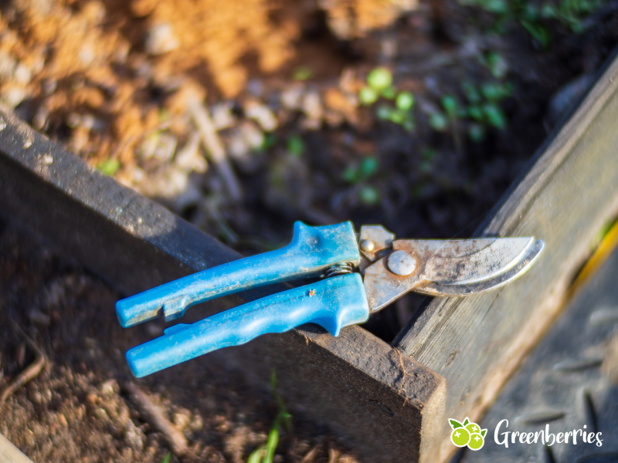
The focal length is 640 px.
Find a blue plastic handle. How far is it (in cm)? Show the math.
Location: (256, 322)
Edges: (127, 359), (363, 292)
Size in pixels = sqrt((363 - 127)^2 + (359 - 292)^2) = 245 px
Physical size: about 10.7 cm
Distance = focal length * physical size / size in pixels = 640 * 10.7 / 245 = 28.0 cm
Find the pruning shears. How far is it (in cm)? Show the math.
Location: (326, 299)
Edges: (125, 326), (539, 240)
Size in pixels = sqrt((539 - 125)^2 + (326 - 240)^2) = 423 px
Physical size: about 19.2 cm
Distance = focal length * physical size / size in pixels = 640 * 19.2 / 423 = 29.0 cm
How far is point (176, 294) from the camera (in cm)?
27.8
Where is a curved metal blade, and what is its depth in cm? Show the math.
Location: (452, 267)
Edges: (364, 282), (541, 250)
Size in pixels = sqrt((541 - 364)^2 + (282 - 250)^2) = 180 px
Physical size: about 8.3 cm
Distance = focal length * physical size / size in pixels = 640 * 8.3 / 180 = 29.5 cm
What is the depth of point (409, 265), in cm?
29.3
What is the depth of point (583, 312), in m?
0.390
